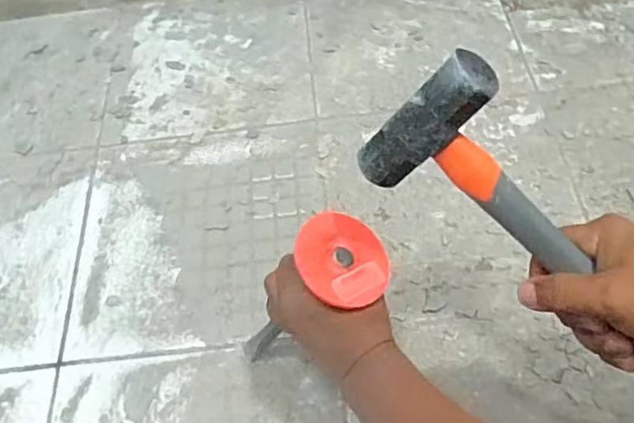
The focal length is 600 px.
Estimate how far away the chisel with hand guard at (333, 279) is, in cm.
55.2
